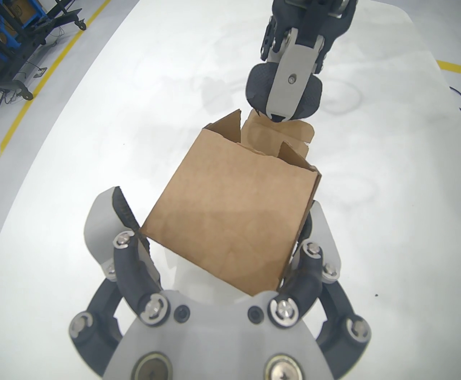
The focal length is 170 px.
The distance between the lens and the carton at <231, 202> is 9.6 cm.
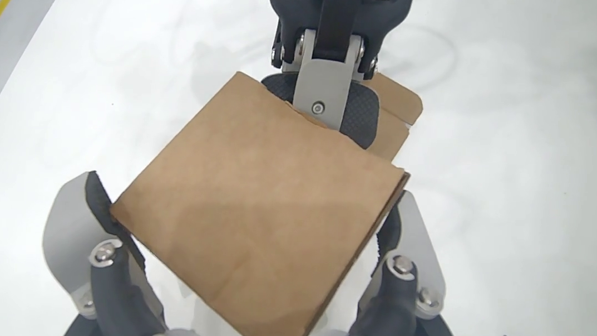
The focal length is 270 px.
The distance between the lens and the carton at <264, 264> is 8.4 cm.
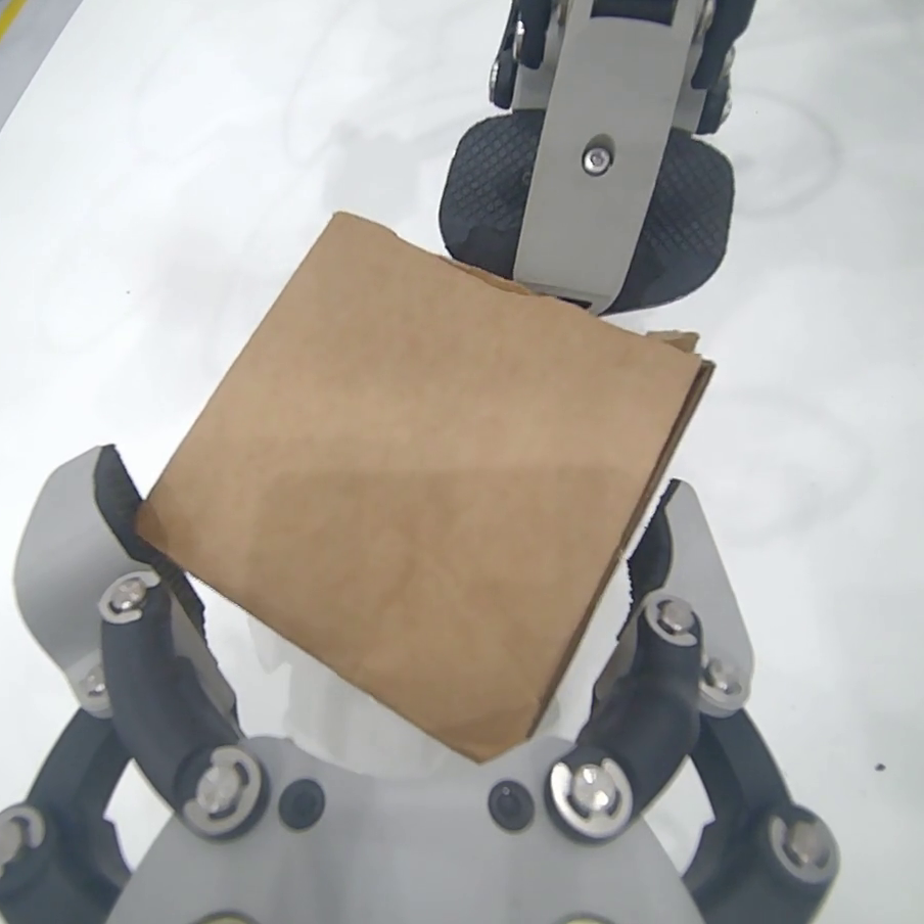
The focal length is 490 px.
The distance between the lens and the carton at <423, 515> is 8.2 cm.
